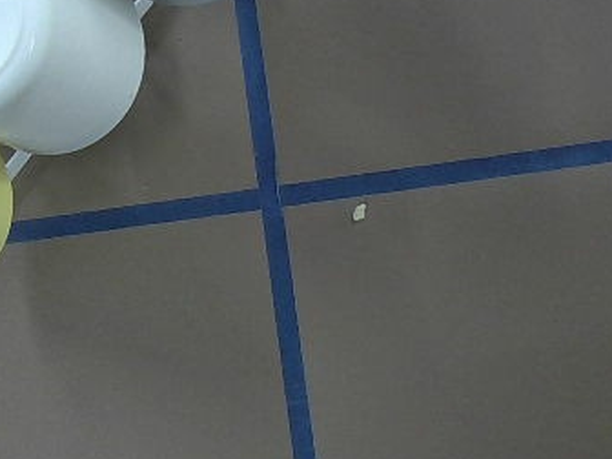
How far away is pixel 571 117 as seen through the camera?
378 millimetres

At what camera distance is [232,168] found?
383 mm

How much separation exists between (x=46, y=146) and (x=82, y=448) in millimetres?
160

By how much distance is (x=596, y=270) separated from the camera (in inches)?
14.79

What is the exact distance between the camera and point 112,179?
38.5 cm

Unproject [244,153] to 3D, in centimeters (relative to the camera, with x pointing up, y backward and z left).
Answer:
(3.4, -38.3, 2.8)

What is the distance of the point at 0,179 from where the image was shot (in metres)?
0.30

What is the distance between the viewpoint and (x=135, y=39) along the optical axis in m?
0.30

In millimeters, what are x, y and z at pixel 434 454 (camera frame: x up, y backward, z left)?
(-99, -376, -56)

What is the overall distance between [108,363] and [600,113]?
0.806 ft

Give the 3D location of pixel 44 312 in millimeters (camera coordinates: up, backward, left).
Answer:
(-38, -384, 120)

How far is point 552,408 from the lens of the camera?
1.229 feet

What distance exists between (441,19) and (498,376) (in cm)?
16.0

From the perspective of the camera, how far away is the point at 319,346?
1.244 ft

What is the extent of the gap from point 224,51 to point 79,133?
116 mm

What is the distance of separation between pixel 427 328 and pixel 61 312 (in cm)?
16.6

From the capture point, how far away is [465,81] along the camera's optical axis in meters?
0.38

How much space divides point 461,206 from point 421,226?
20 millimetres
